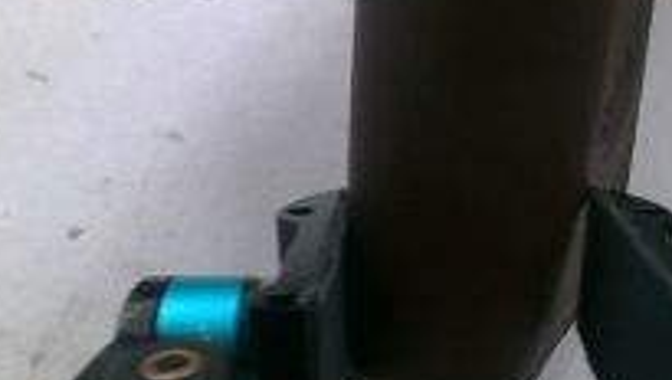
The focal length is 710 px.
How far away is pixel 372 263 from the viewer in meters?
0.097

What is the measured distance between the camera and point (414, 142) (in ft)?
0.300

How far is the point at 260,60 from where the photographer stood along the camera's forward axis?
0.181 m

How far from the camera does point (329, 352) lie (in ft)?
0.262

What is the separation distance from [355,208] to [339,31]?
10.8cm

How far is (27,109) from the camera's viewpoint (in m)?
0.156

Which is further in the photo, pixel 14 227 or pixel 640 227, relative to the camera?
pixel 14 227

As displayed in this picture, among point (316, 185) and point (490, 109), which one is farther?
point (316, 185)

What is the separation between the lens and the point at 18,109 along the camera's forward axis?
15.5 centimetres

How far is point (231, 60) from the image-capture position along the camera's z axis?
179 millimetres

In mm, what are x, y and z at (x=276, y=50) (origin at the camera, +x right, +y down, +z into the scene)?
(-14, -35, 185)

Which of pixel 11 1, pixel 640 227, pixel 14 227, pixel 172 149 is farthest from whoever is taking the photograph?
pixel 11 1

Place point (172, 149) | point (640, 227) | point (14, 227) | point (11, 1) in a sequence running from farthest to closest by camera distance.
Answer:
point (11, 1), point (172, 149), point (14, 227), point (640, 227)

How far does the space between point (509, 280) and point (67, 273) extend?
7.9 cm

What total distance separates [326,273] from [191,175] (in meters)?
0.075

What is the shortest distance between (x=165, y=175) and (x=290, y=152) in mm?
28

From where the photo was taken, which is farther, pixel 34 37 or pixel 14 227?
pixel 34 37

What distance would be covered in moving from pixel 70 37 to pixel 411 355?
0.393 ft

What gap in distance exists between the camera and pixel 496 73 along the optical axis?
87mm

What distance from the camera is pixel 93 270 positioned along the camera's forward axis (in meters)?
0.131

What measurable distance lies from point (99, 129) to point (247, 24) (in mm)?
53

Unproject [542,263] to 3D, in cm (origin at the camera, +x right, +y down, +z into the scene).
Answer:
(2.9, 1.0, 9.5)

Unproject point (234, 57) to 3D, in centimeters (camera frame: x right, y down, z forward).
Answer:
(-2.4, -3.2, 18.0)
